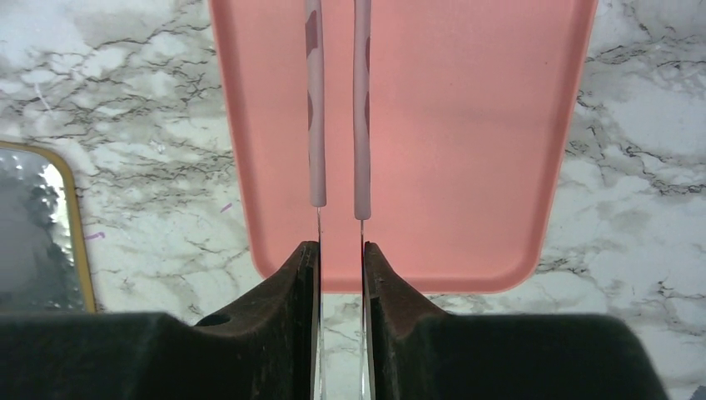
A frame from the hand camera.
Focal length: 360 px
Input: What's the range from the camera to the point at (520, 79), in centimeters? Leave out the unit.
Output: 22.8
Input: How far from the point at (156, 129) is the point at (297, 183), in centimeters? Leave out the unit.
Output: 10.7
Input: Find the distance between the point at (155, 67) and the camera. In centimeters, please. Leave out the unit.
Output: 23.7
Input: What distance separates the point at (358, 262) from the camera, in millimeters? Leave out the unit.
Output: 295
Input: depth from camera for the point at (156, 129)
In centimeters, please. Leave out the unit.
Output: 25.6
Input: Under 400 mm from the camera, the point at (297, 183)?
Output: Yes.
